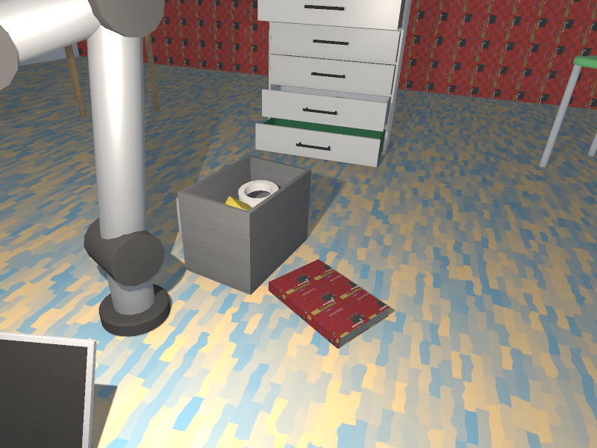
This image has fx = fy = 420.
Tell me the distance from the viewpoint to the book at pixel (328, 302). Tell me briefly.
94.7 centimetres from the camera.
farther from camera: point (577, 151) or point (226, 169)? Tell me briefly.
Point (577, 151) sits farther back.
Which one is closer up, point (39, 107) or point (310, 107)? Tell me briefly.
Point (310, 107), it seems.
